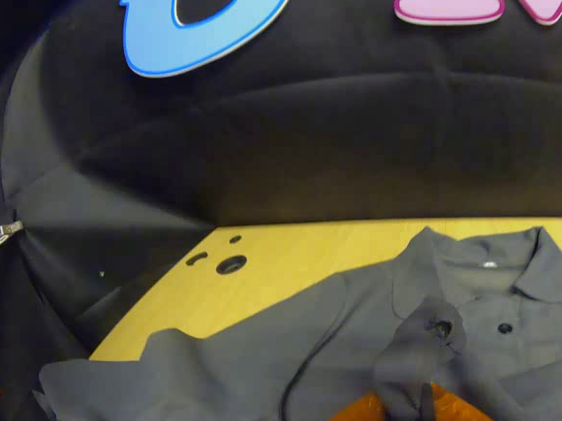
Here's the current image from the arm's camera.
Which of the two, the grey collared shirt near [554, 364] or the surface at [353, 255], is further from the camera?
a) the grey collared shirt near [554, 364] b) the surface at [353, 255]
b
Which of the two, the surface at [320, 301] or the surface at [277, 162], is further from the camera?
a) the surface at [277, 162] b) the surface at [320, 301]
a
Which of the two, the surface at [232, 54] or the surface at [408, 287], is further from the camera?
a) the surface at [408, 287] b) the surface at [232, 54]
b
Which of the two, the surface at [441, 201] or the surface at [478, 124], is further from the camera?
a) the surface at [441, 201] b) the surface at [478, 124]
a
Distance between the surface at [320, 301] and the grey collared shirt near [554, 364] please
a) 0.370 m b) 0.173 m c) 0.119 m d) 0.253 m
d
